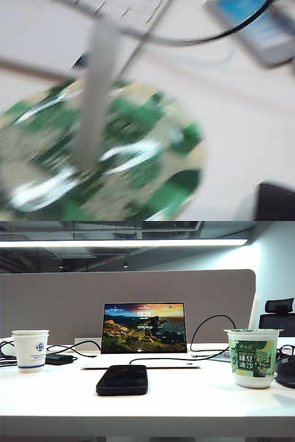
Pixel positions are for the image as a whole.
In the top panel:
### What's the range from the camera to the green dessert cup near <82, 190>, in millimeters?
Estimated at 193 millimeters.

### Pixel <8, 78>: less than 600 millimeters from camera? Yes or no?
yes

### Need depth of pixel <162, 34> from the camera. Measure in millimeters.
426 millimeters from the camera.

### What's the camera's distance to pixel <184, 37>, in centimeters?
I'd estimate 42.4 centimeters.

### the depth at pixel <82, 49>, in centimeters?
Roughly 39.9 centimeters.

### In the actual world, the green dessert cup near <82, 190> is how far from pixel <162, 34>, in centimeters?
Straight line: 25.4 centimeters.

